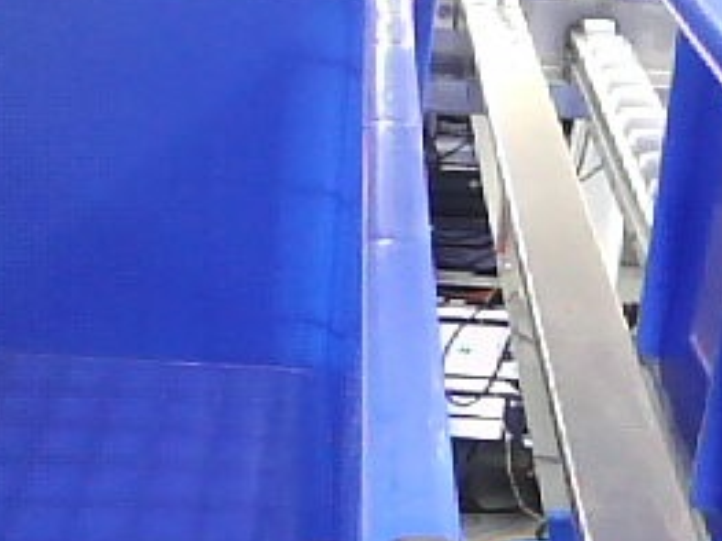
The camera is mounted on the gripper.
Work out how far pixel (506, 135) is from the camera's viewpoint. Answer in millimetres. It's about 732 mm away.
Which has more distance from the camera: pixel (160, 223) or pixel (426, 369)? Pixel (160, 223) sits farther back.
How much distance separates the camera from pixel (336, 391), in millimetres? About 510 mm.
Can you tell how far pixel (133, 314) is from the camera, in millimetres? It's roughly 514 mm from the lens.
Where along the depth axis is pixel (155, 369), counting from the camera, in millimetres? Maybe 516 mm.
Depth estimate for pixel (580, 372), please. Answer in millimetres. Its depth is about 507 mm.
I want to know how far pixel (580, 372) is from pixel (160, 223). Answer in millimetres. approx 166 mm
